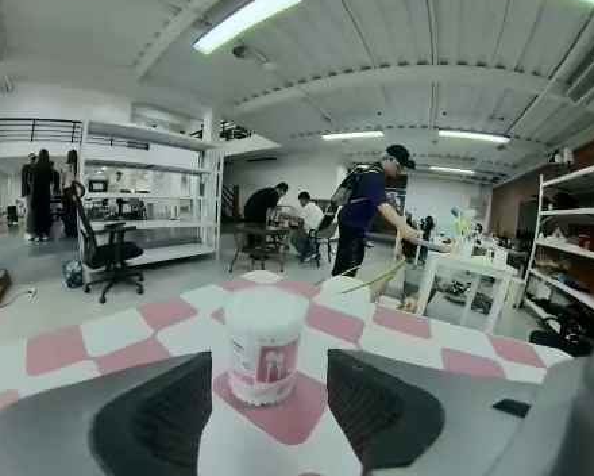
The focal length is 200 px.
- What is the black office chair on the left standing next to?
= The black office chair is next to a white shelving unit.
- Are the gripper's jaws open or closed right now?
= The gripper's jaws are open, with a gap between them.
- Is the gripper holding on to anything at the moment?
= No, the gripper doesn't appear to be holding anything.
- Tell me if the cotton swab container @ (265, 346) is beyond 5.9 cm from the camera. Return a boolean.
= true
- Does the camera see the spot at pixel (332, 284) from a shorter distance than the spot at pixel (149, 260)? Return a boolean.
= true
